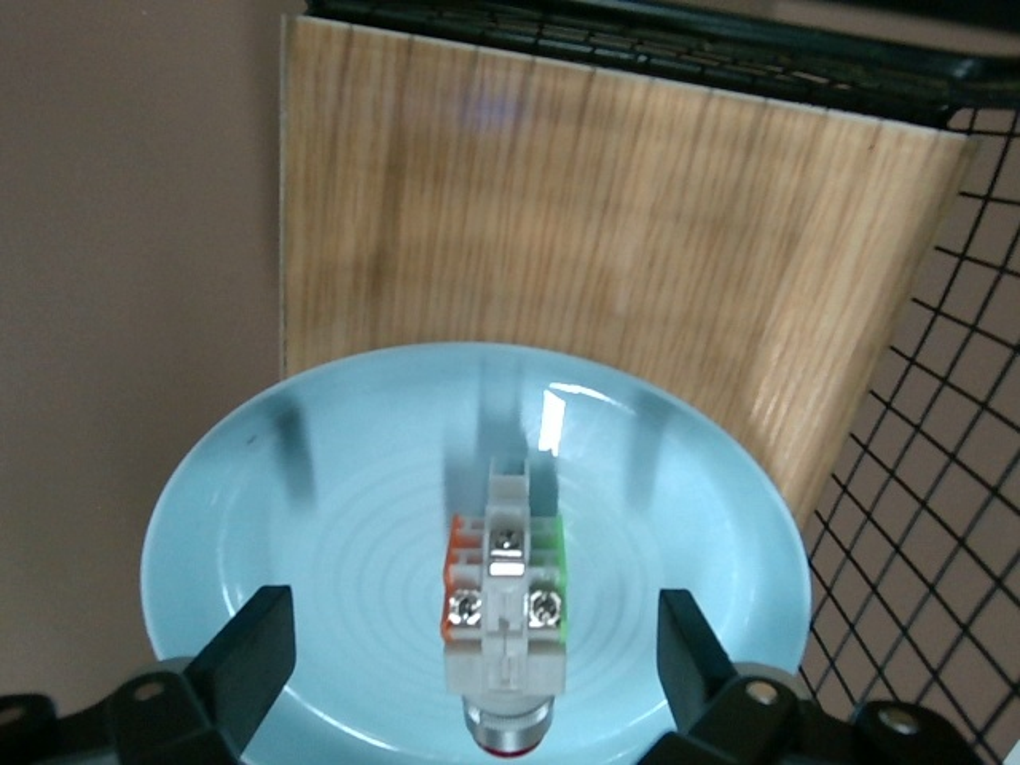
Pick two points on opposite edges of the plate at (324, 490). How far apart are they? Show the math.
True span ≈ 17.2 cm
Edge pixels: (144, 554), (804, 554)
Span in the image = 804 - 144 = 660 px
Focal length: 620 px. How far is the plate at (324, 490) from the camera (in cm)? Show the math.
Distance = focal length * true span / span in the image = 620 * 17.2 / 660 = 16.2 cm
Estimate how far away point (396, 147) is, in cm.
13.8
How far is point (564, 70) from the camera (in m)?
0.131
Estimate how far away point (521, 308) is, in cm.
15.4
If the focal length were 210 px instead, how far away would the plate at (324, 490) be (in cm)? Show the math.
Distance = focal length * true span / span in the image = 210 * 17.2 / 660 = 5.5 cm
